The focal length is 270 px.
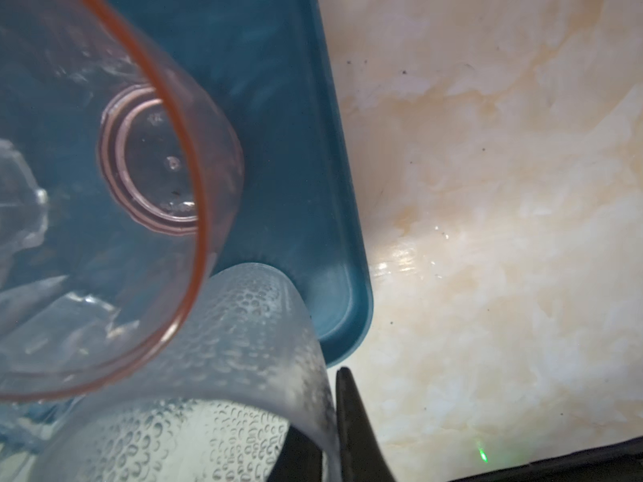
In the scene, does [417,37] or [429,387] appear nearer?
[417,37]

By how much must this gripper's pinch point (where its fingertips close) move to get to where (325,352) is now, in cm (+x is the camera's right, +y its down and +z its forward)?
(-0.1, 1.1, 5.8)

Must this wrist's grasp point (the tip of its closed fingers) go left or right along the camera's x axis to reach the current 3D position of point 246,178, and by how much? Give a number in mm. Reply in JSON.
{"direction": "left", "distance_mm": 39}

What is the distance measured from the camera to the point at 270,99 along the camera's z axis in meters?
0.117

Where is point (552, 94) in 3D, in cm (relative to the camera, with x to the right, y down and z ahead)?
(10.9, -6.5, 12.2)

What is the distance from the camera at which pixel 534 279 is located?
0.151 meters

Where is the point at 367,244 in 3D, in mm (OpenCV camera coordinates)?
(24, 1, 141)

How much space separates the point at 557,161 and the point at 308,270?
137 mm

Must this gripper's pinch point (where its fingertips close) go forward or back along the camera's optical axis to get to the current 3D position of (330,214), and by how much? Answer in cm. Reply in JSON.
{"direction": "forward", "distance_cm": 3.7}

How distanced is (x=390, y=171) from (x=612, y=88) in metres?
0.111

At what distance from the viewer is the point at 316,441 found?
6.6cm

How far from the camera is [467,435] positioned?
0.606ft

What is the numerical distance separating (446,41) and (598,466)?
28.8cm

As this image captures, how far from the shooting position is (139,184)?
0.412ft

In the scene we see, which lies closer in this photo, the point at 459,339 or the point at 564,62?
the point at 564,62

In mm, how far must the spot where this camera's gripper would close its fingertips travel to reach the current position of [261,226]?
74

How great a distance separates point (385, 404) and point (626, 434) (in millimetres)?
182

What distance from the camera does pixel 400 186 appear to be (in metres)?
0.133

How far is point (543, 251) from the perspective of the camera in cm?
14.6

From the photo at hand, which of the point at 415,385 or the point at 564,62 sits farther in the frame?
the point at 415,385

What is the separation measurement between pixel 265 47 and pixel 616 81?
0.536ft

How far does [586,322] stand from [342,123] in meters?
0.185

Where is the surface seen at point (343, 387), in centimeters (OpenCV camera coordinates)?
(0.7, 4.2, 8.5)

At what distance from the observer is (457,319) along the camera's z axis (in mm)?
157

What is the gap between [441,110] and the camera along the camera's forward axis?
0.402ft
